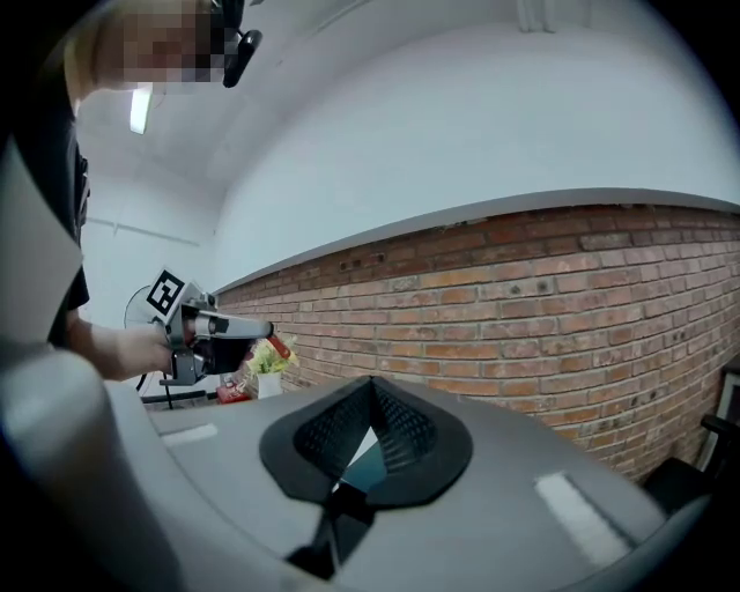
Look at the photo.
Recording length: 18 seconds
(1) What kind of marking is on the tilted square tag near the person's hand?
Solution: It has a blocky black and white pattern, like a printed code marker.
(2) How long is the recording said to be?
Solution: 18 seconds
(3) The point at (380, 157) or the point @ (279, 347): which one is farther away from the camera?
Solution: The point at (380, 157).
(4) I'd like to know the distance between the point at (478, 350) and the point at (527, 252). Use cm.
Solution: 34.2 centimetres.
(5) How much is the distance from the point at (417, 252) to the point @ (279, 347)? Use cm.
Solution: 53.2 centimetres.
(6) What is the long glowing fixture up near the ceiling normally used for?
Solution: Lighting the room
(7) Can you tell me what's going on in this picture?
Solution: In a fisheye view of a room with a partly brick wall, a person holds a gripper-like device with a square tag beside a grey surface, with black gripper jaws in the foreground.
(8) In this picture, how far from the camera is the point at (494, 289)? Use cm.
Solution: 47.3 centimetres.
